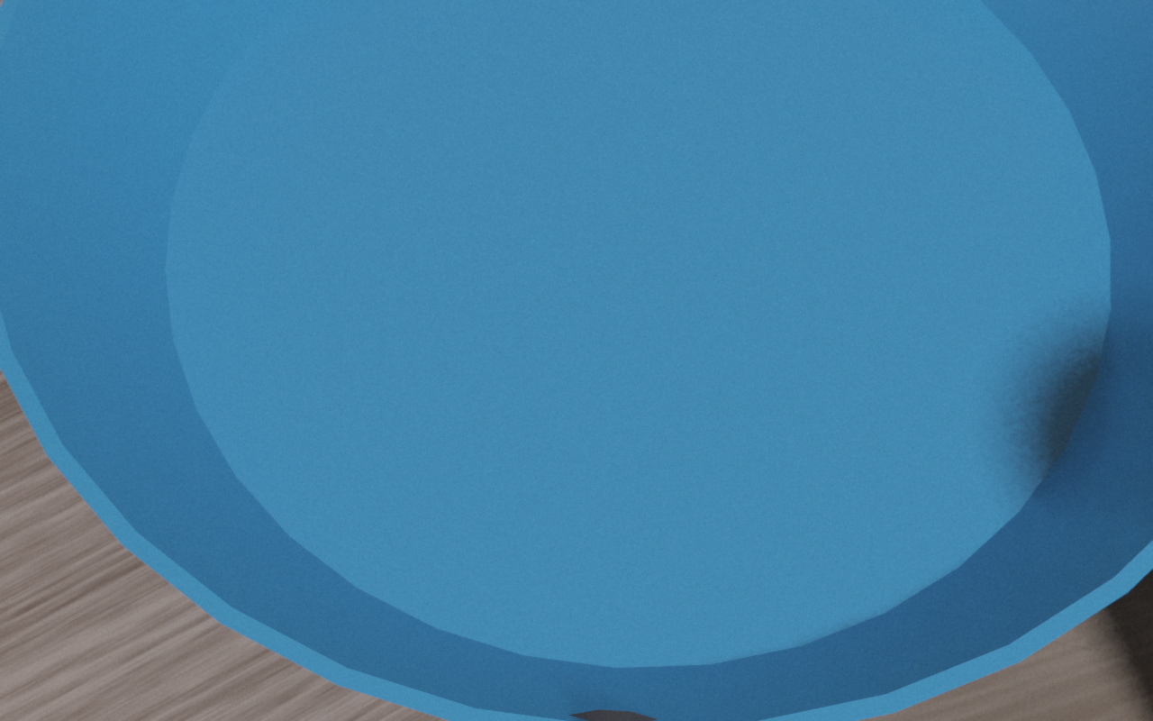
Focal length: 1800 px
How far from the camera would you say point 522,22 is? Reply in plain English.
As far as I can tell, point 522,22 is 38.2 cm from the camera.

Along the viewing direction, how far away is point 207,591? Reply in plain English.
From where the picture was taken, point 207,591 is about 27.5 cm away.

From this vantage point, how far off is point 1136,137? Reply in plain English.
Point 1136,137 appears at a camera distance of 35.4 cm.

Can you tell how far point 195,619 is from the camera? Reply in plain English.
The camera sees point 195,619 at a depth of 32.2 cm.

